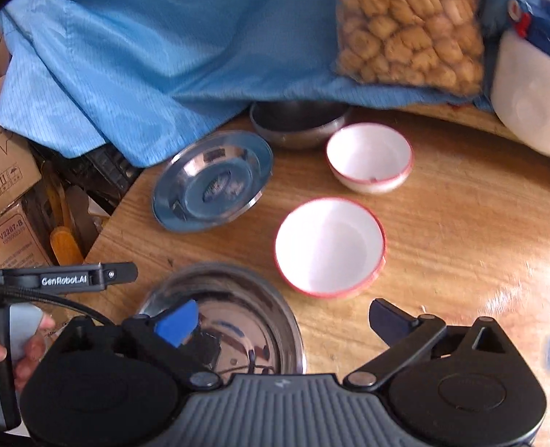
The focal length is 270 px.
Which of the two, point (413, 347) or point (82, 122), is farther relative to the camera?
point (82, 122)

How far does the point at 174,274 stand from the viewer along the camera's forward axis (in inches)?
9.00

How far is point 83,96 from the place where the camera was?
25.8cm

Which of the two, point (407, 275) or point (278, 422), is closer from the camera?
point (278, 422)

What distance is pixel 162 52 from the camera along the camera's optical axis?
11.79 inches

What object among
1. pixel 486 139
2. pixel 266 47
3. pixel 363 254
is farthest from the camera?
pixel 266 47

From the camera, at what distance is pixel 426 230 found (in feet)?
0.731

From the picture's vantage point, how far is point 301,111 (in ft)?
1.056

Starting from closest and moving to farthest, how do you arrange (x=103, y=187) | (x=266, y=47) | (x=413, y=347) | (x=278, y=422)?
(x=278, y=422) < (x=413, y=347) < (x=266, y=47) < (x=103, y=187)

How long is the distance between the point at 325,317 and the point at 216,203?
17.9 centimetres

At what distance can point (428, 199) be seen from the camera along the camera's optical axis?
0.239m

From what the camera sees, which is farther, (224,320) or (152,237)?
(152,237)

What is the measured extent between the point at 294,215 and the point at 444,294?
14.6 cm

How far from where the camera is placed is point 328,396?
4.9 cm

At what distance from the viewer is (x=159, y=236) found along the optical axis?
1.003ft

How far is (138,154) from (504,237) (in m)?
0.473

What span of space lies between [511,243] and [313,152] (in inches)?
9.65

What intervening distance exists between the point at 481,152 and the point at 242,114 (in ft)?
1.147

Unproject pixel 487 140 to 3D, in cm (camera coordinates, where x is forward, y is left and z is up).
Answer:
(25.7, -27.6, 11.4)

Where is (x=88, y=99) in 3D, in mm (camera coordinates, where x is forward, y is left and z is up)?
(265, 247, 168)

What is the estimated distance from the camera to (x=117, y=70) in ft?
0.937

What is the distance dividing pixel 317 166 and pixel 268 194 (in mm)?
65

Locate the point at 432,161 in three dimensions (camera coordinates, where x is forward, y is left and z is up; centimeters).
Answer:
(26.3, -17.9, 7.3)
